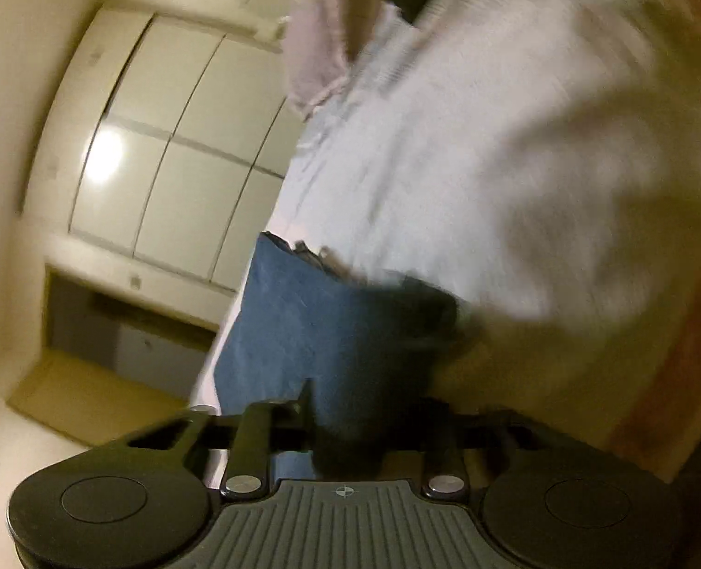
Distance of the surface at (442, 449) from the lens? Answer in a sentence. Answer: The surface at (442, 449) lies at roughly 0.07 m from the camera.
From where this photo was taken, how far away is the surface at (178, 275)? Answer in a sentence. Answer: The surface at (178, 275) lies at roughly 2.12 m from the camera.
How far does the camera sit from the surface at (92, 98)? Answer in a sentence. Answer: The distance between the lens and the surface at (92, 98) is 1.52 m.
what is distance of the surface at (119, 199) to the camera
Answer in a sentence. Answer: The surface at (119, 199) is at a depth of 1.83 m.
